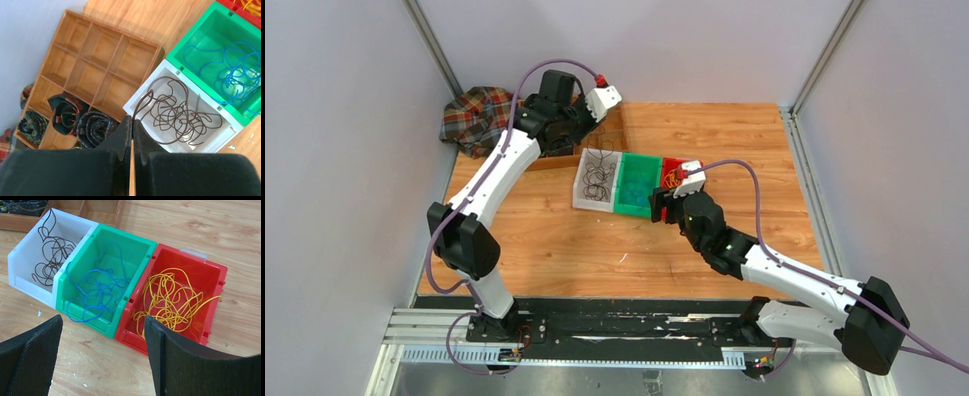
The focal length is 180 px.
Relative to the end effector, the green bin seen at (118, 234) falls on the right.
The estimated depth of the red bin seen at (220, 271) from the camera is 27.7 cm.
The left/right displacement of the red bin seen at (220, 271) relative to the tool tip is 18.1 cm right.
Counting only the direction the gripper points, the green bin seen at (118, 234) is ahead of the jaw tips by 22.0 cm.
